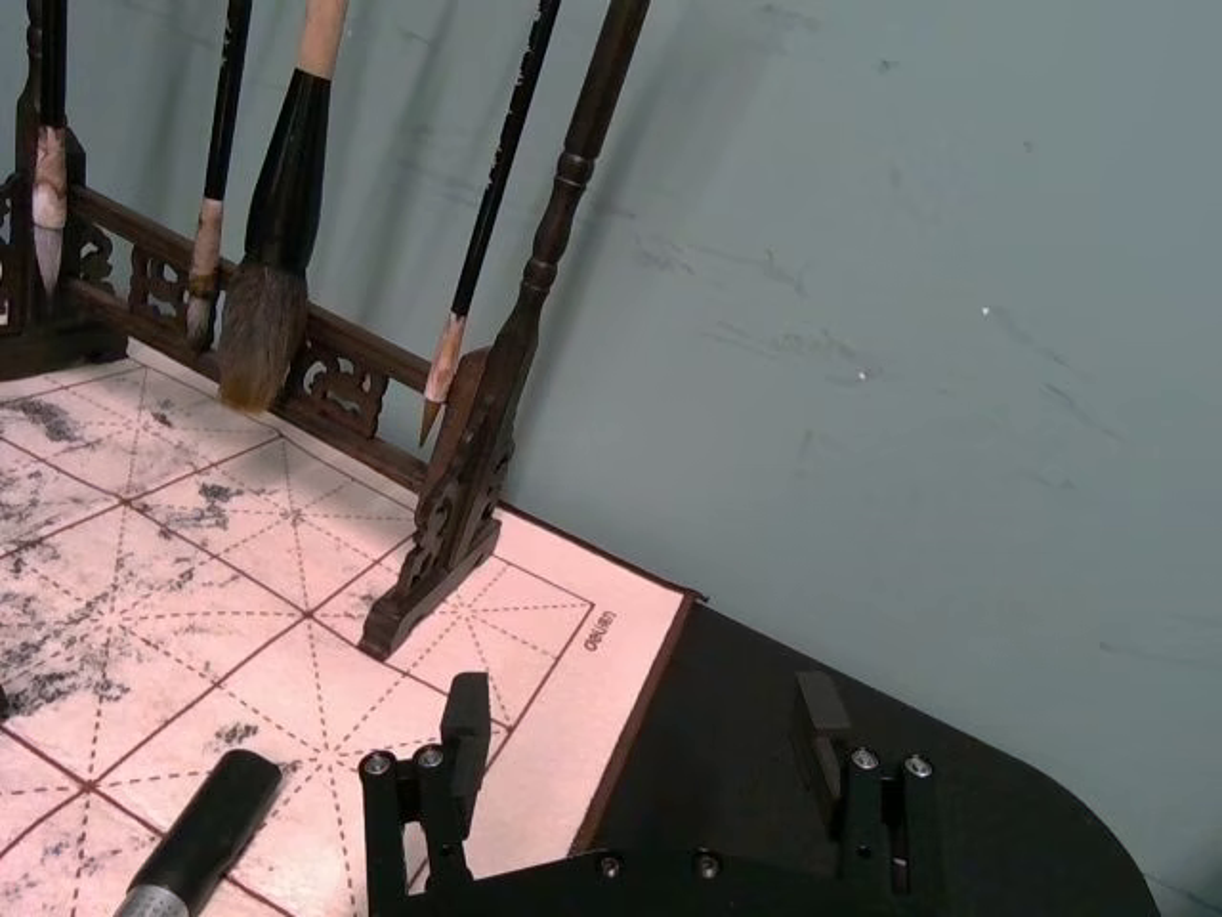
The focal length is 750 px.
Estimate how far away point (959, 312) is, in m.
0.353
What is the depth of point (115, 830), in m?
0.219
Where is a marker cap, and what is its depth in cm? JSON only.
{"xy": [201, 841], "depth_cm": 21.0}
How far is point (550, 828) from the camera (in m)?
0.267
